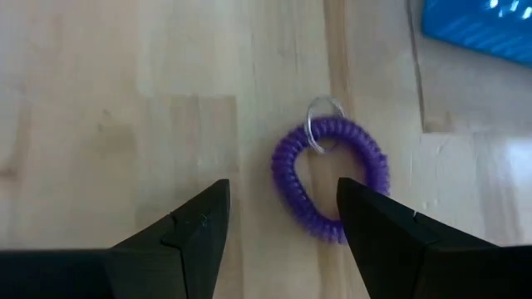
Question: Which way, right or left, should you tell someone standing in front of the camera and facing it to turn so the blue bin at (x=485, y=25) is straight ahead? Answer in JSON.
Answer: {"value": "left"}

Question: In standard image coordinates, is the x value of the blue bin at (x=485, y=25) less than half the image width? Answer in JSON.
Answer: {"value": "no"}

